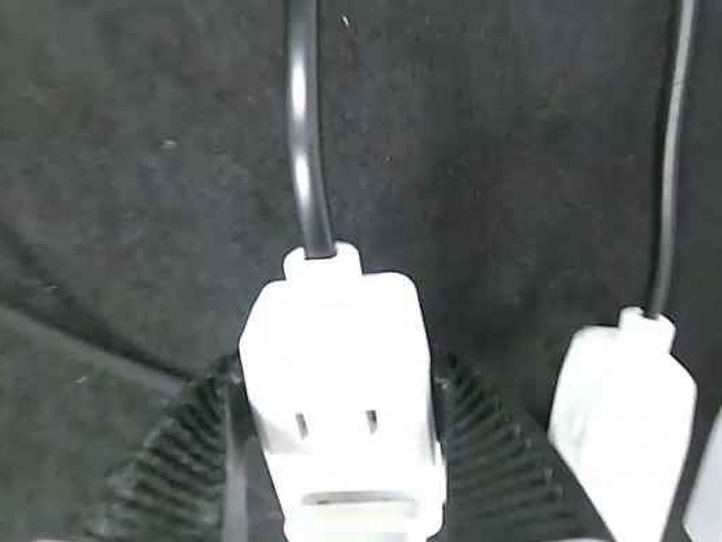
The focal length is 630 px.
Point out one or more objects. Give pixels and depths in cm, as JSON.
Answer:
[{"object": "white socket block", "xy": [340, 370], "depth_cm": 10.7}]

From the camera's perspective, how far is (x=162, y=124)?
0.139m

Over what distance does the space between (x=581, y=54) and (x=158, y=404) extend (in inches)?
5.03

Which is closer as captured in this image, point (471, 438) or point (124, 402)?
point (471, 438)

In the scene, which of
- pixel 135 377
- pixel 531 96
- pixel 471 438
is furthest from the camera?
pixel 135 377

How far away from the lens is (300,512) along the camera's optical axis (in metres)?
0.115

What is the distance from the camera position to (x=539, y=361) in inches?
6.03

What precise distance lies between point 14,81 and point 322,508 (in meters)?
0.110

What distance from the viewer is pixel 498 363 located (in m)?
0.154

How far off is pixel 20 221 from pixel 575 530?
13.2 cm

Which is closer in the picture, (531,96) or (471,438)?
(471,438)

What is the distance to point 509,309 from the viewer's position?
149 millimetres

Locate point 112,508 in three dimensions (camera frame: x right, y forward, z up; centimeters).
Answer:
(-3.4, 8.7, -3.2)

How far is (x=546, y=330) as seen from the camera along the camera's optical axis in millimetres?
151

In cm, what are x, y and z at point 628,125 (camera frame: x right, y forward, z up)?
(5.8, 13.5, 3.1)

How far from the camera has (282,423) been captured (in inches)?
4.40

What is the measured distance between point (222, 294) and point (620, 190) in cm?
9.4

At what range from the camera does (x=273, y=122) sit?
13.8cm
